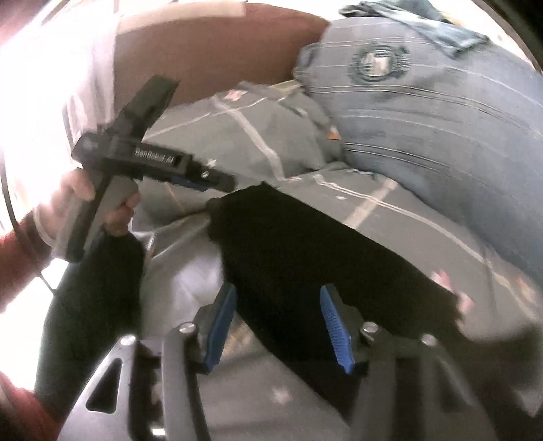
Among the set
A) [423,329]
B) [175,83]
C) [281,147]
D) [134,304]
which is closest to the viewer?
[423,329]

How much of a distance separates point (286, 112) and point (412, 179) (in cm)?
30.5

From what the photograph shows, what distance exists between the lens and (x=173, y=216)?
287 millimetres

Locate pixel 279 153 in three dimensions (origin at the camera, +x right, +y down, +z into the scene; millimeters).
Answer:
(6, -154, 381)

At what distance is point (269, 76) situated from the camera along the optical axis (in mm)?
523

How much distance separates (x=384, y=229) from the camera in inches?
10.14

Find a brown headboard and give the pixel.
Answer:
(210, 51)

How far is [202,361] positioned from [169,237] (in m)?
0.247

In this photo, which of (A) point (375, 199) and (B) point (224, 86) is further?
(B) point (224, 86)

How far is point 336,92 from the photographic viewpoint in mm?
420

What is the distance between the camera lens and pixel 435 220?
0.281 m

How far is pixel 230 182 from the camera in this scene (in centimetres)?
20.2

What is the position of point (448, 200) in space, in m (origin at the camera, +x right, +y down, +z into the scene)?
(0.332, -0.062, 0.297)

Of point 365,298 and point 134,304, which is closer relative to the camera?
point 365,298

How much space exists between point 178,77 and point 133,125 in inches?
16.89

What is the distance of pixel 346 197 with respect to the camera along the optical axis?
0.327m

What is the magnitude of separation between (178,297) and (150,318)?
0.136 feet

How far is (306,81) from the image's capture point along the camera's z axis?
493 millimetres
